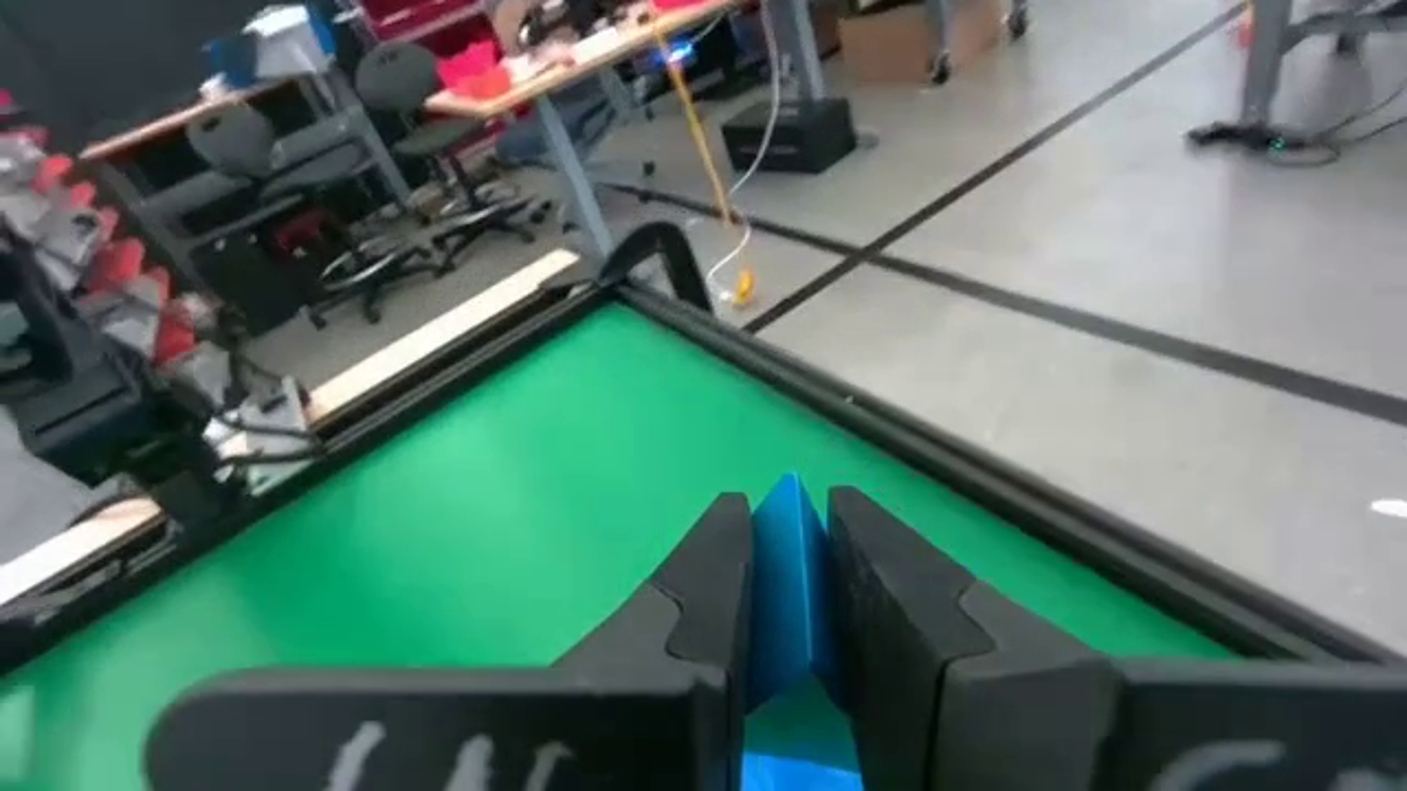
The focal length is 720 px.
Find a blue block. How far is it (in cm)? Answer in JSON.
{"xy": [788, 622], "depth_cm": 8.6}
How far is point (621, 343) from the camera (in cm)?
57.6
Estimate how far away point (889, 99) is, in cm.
326.4
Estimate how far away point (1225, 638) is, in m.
0.26
